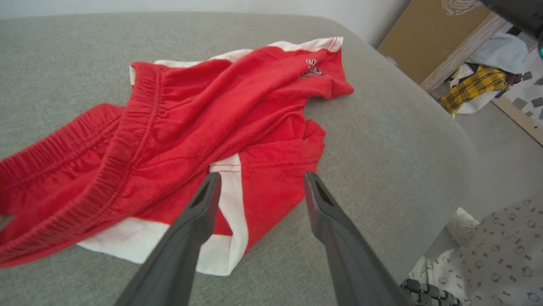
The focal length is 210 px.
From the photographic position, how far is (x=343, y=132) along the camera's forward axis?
25.9 cm

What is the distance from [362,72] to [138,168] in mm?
384

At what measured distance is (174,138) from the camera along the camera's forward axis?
0.164m

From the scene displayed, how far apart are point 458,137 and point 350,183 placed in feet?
0.918

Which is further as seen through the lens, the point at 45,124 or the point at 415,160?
the point at 415,160

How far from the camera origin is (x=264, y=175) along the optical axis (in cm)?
17.5

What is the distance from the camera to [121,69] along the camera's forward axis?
0.211 m

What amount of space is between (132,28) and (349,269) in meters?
0.358

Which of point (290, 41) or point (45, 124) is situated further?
point (290, 41)

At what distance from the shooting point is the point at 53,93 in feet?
0.564

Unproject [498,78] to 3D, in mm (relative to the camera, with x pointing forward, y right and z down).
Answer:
(840, 988, -367)

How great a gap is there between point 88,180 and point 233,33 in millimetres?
294

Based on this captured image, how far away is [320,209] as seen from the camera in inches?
3.19

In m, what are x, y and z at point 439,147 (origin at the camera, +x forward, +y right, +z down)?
(0.313, 0.261, -0.024)

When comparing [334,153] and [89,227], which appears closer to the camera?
[89,227]

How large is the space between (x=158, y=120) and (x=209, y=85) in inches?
2.27

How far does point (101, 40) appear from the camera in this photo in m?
0.233

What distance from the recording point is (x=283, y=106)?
0.212m

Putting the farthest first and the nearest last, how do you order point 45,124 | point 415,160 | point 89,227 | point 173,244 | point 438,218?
point 415,160 → point 438,218 → point 45,124 → point 89,227 → point 173,244

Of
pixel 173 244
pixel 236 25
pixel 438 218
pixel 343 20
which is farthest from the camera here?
pixel 343 20

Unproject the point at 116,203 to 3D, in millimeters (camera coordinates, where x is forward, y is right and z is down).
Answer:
(135, -102, 27)

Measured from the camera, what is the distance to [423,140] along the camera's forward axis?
1.009ft

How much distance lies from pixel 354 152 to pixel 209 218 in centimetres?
20.8
